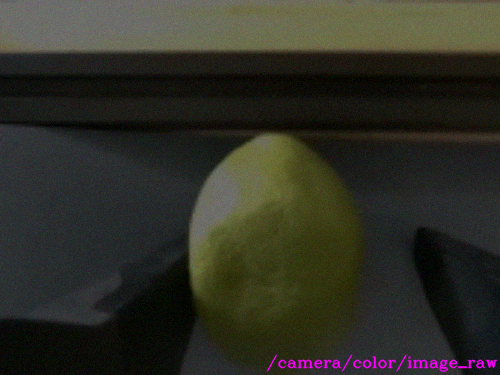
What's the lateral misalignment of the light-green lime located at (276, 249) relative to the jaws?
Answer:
11 millimetres to the left
